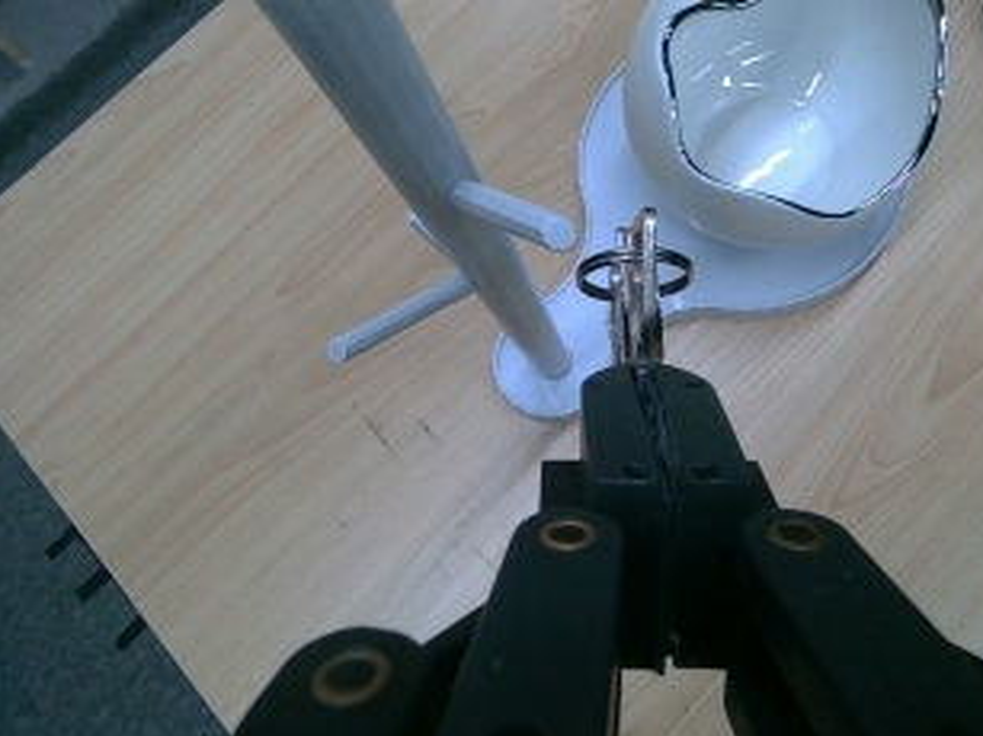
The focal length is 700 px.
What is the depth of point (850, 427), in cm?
33.3
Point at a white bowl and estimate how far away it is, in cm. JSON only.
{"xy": [782, 88], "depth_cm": 35.5}
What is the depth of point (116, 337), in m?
0.387
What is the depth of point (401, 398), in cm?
36.1
